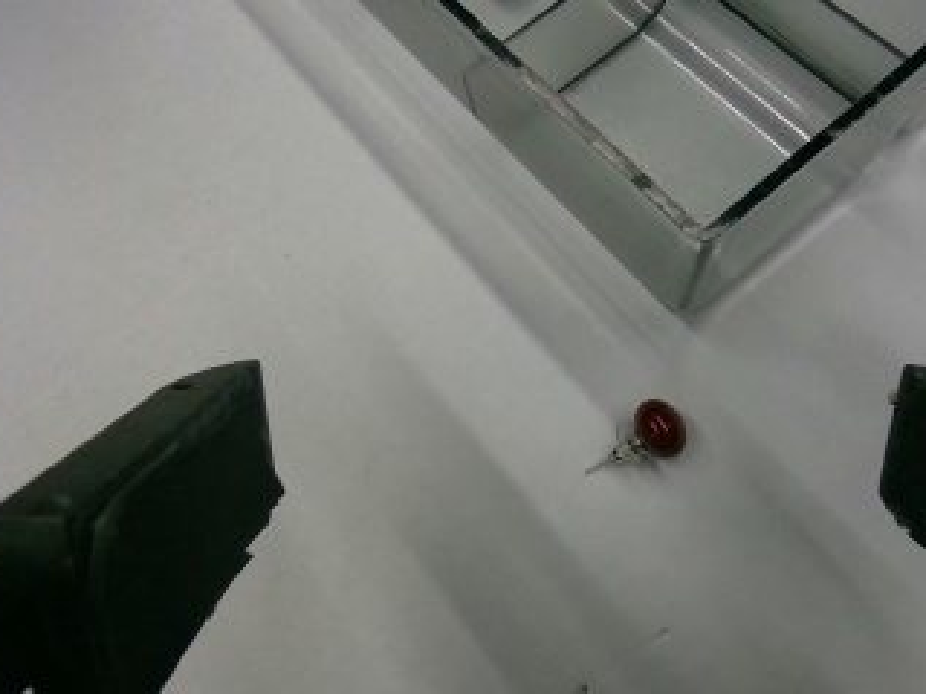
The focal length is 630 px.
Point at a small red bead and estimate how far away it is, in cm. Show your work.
Position in the image: (658, 417)
Edge pixels: (659, 400), (659, 455)
Size in the image = 455 - 400 = 55 px
True size ≈ 1.0 cm
Depth = focal length × true size / size in the image = 630 × 1.0 / 55 = 11.5 cm
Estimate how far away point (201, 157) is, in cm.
15.7
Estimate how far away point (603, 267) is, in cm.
13.6
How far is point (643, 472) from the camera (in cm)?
12.2
